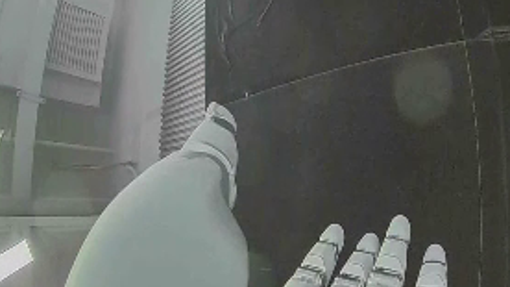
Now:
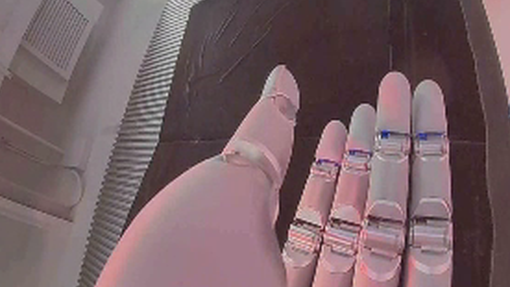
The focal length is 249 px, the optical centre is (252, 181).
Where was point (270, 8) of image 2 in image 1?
out of view
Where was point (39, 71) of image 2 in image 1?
[69, 85]
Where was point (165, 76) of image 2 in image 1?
[196, 41]
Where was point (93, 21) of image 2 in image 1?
[109, 15]
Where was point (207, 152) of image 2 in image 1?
[262, 105]
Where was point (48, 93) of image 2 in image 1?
[85, 101]
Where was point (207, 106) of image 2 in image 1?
[251, 55]
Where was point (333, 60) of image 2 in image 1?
out of view
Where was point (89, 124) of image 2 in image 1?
[132, 115]
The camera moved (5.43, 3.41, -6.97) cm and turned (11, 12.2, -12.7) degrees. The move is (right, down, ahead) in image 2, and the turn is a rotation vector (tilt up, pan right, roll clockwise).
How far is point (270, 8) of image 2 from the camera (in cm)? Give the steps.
Match in image 1: out of view, so can't triangulate
Estimated depth: about 103.5 cm
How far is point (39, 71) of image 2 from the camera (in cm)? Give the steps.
Match in image 1: (69, 85)
Lens distortion: too large to triangulate
Estimated depth: about 140.5 cm
